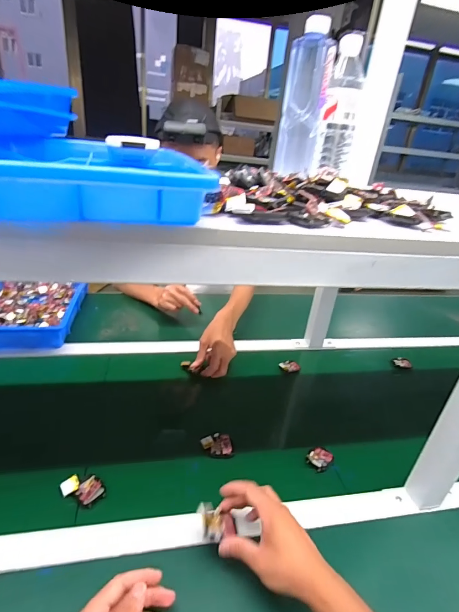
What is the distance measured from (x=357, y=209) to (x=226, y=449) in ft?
1.398

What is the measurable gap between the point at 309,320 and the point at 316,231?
0.560 meters

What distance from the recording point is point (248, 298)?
0.904m

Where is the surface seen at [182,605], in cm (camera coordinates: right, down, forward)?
(-5.4, 34.3, 39.1)

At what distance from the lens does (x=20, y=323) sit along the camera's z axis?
0.828 m

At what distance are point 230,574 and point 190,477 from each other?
170mm

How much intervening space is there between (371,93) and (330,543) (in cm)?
79.6

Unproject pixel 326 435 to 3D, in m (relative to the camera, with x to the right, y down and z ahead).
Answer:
(0.275, 0.366, 0.967)

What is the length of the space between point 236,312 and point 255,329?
5.02 inches

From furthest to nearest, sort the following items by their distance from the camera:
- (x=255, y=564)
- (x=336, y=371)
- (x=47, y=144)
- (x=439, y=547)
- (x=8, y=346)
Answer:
1. (x=336, y=371)
2. (x=8, y=346)
3. (x=439, y=547)
4. (x=47, y=144)
5. (x=255, y=564)

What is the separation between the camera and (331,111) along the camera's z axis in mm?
557

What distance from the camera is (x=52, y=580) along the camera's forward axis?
16.06 inches

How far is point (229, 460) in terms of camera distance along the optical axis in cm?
58.3

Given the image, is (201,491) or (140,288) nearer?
(201,491)

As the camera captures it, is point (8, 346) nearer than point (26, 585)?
No

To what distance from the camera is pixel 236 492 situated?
1.429 feet

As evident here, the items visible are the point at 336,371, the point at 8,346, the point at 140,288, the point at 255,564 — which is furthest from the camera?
the point at 140,288

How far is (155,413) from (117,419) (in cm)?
14.5

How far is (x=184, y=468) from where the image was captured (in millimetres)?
567

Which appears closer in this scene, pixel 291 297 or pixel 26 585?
pixel 26 585

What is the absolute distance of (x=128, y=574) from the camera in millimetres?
368

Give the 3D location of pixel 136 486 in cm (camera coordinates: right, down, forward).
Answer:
(-14.5, 28.1, 53.3)

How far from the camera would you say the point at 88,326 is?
872 mm
